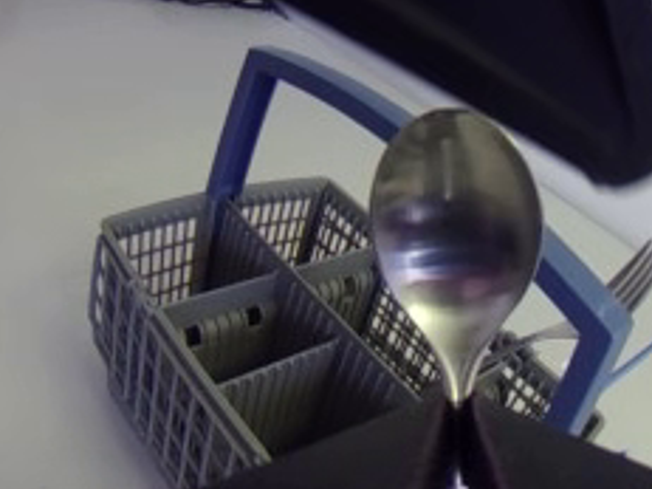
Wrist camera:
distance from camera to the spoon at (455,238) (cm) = 9.8
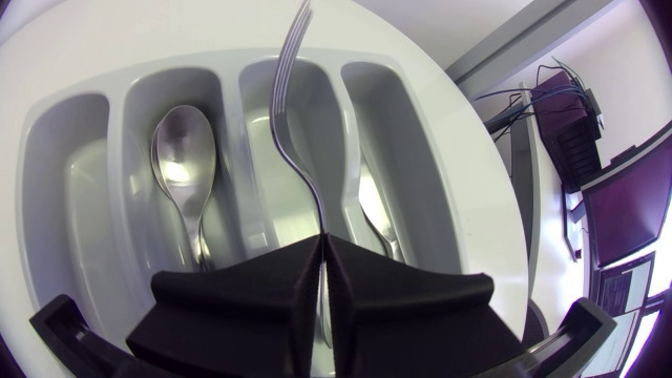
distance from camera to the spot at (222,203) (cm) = 13.9
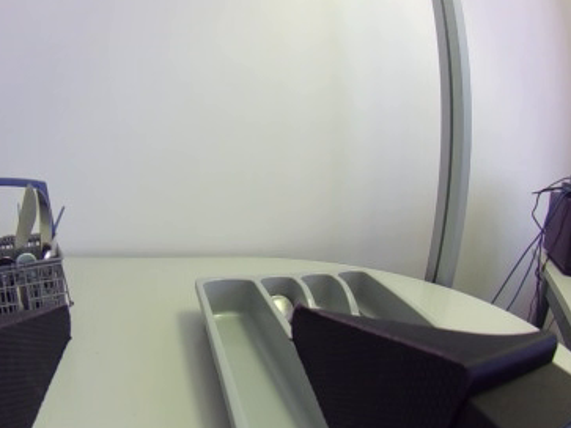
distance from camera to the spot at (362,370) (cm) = 7.2
